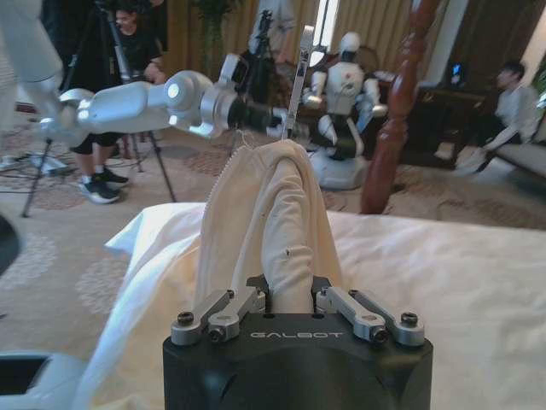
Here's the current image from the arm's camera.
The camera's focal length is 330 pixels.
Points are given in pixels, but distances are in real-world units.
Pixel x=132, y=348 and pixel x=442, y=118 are 3.7 m apart.
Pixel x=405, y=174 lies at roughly 3.3 m from the camera.
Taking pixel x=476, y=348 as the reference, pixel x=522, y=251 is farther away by 0.3 m.
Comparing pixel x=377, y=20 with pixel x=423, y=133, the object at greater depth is pixel x=377, y=20.
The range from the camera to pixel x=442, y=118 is 3.4 m.
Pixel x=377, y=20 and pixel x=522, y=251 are 4.7 m apart.
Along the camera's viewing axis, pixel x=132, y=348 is 0.5 m out.
